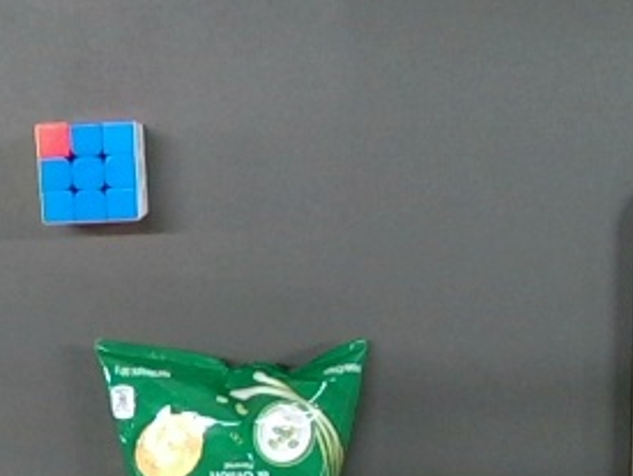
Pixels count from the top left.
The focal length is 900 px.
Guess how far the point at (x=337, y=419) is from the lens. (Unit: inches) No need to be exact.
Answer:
21
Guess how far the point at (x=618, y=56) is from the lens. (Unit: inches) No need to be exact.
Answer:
23
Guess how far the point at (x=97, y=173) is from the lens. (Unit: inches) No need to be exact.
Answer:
19
